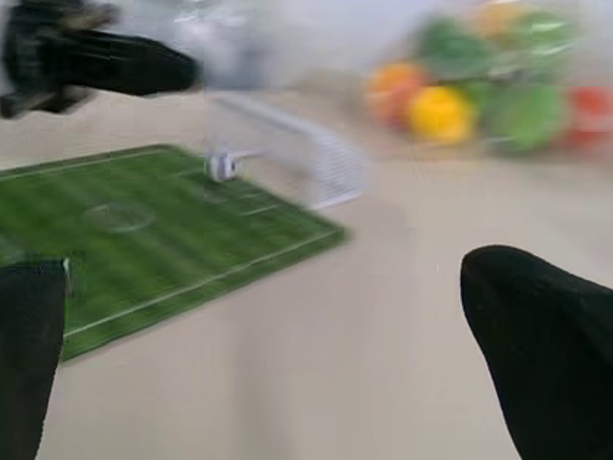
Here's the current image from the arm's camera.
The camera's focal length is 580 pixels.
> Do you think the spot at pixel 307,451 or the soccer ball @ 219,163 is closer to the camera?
spot at pixel 307,451
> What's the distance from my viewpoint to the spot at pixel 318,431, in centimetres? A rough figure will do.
22
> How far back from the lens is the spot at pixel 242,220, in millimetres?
393
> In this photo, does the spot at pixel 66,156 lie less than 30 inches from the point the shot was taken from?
yes
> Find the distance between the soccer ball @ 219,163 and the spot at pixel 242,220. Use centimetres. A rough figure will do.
9
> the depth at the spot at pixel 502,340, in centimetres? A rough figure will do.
9
